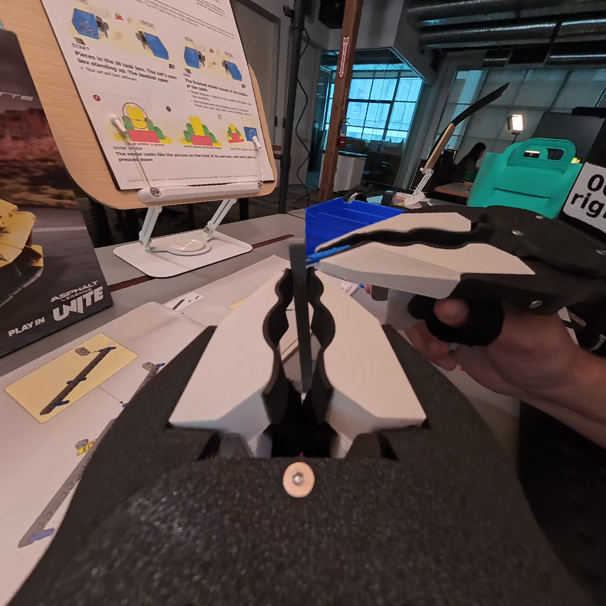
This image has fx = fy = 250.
Input: What's the distance from my viewpoint to the small blue pin at (328,254)? Measure in mm. Leave out the unit.
Output: 127
Input: What's the distance from my viewpoint to the open instruction booklet at (65,377)? Measure in mm. Leave out the unit.
Output: 238
Input: What's the distance from my viewpoint to the point at (326,24)? Measure in mm. Leave out the unit.
Output: 4590
Input: What's the distance from my viewpoint to the long dark grey beam at (301,328)? Measure in mm. Leave out the unit.
Output: 153
Input: What's the distance from my viewpoint to the point at (553,275)? Measure in mm. Leave out the unit.
Output: 122
